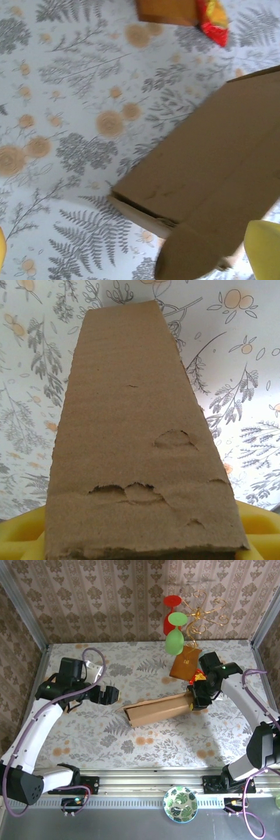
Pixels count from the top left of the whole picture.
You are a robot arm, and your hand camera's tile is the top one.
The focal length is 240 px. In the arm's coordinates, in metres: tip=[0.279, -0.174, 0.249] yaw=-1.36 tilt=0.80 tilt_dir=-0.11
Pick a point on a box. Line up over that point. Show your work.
Box: at (228, 160)
Going straight down, the gripper lands at: (68, 226)
Error right in the image ≈ 0.122 m
Error up in the image ≈ 0.055 m
Image right, in the arm's axes = (cos(yaw), sin(yaw)) = (cos(-1.36), sin(-1.36)) = (0.209, -0.978)
Image up, in the arm's axes = (-sin(yaw), cos(yaw)) = (0.978, 0.209)
Move = error right × image right + error up × image up = 0.122 × (0.209, -0.978) + 0.055 × (0.978, 0.209) = (0.079, -0.108) m
Target = tip + move = (0.279, -0.174) + (0.079, -0.108) = (0.358, -0.282) m
Length of the move = √(0.079² + (-0.108)²) = 0.134 m
Lined up before the move (within 0.02 m)? 0.134 ≥ 0.02, so no
